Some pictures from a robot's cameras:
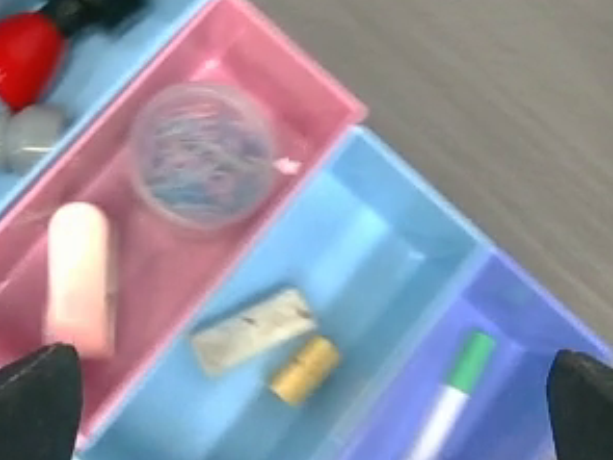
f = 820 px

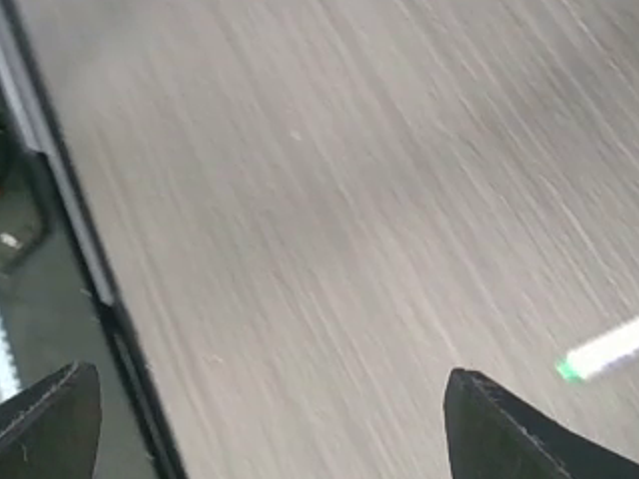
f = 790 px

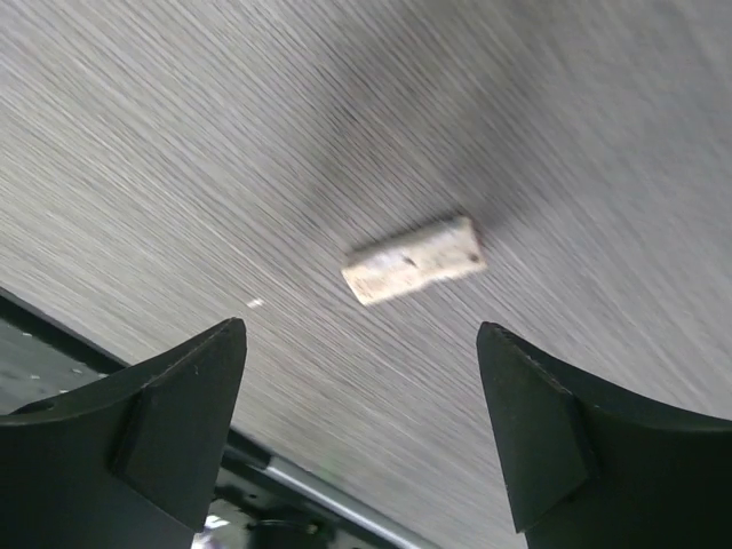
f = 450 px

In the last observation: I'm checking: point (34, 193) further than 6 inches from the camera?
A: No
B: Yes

B

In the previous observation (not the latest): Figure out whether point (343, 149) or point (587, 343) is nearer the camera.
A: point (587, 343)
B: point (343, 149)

A

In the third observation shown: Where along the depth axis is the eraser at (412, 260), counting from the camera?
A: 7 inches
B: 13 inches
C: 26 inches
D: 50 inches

A

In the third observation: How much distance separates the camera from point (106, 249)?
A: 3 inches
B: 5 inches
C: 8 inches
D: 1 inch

C

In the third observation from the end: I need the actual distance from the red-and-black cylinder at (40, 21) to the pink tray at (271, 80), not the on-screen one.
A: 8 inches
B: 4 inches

B

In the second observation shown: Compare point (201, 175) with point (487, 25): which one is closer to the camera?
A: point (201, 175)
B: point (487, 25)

B

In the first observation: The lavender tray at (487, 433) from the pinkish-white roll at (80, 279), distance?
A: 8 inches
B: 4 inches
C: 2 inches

A

